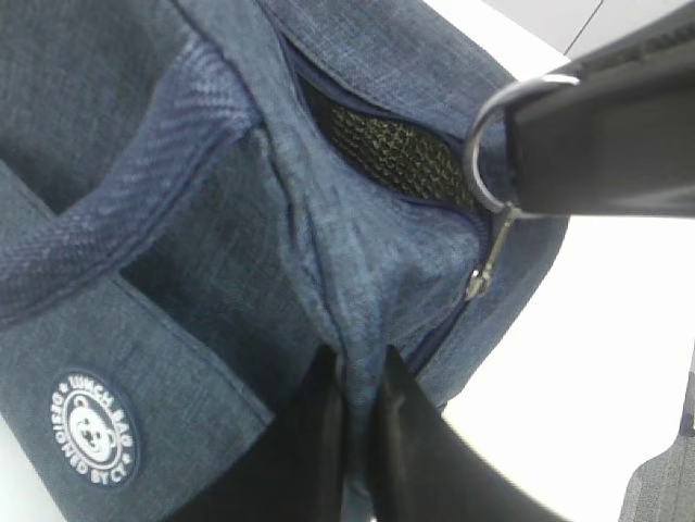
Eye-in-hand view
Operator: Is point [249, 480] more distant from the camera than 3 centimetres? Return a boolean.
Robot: True
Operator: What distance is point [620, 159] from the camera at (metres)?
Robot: 0.116
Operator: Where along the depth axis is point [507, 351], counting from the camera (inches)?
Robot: 12.8
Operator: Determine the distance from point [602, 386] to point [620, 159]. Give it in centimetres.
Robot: 26.0
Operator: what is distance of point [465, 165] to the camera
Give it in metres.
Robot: 0.137
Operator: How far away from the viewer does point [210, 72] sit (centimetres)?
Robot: 9.3
